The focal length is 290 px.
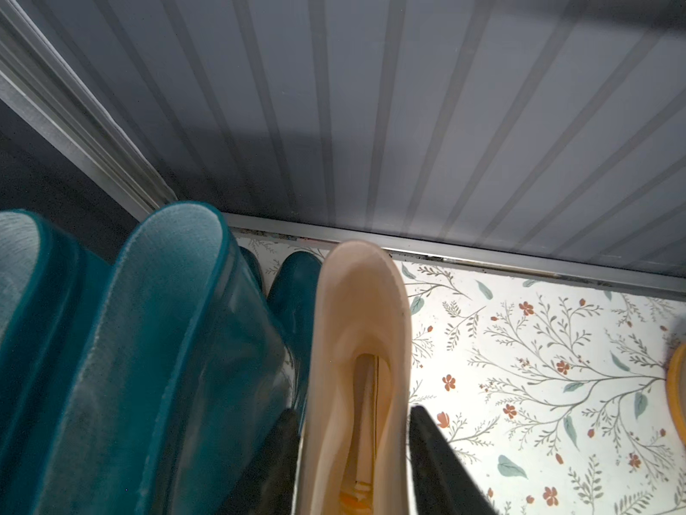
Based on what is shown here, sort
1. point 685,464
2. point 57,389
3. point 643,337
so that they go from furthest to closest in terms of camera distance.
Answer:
point 643,337, point 685,464, point 57,389

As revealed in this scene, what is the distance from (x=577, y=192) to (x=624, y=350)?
21.0cm

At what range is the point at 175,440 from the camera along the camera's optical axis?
9.8cm

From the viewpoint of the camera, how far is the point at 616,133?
24.4 cm

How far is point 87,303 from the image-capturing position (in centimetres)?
12.5

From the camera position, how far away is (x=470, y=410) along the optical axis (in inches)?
13.14

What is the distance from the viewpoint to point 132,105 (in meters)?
0.309

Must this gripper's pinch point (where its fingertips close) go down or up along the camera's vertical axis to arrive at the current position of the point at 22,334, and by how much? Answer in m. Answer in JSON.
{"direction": "up", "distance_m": 0.025}

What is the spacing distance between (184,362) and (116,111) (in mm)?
344

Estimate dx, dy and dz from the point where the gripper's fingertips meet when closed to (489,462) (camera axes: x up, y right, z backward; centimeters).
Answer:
(-16.1, 16.0, -21.8)

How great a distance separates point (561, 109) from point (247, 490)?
312mm

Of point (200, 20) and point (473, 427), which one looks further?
point (473, 427)

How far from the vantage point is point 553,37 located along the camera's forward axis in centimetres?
19.3

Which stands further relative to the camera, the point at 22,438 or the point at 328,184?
the point at 328,184

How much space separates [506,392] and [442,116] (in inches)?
11.89

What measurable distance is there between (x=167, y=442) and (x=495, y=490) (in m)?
0.352

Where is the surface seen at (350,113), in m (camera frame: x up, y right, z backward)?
(0.128, 0.008, -0.274)

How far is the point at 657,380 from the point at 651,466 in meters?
0.094

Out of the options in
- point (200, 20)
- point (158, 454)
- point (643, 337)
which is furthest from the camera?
point (643, 337)

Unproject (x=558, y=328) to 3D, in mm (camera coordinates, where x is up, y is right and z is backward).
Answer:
(-86, 283, -369)

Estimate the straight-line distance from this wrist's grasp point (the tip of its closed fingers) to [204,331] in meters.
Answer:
0.061

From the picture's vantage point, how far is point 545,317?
0.375 m

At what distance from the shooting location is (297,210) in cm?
43.2

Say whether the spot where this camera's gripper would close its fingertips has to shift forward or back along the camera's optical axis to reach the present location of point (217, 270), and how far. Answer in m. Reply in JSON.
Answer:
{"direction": "forward", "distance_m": 0.018}

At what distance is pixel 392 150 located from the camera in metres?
0.304

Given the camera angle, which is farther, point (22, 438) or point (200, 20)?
point (200, 20)

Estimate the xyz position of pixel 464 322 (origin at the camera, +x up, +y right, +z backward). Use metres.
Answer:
(-0.079, 0.160, -0.373)
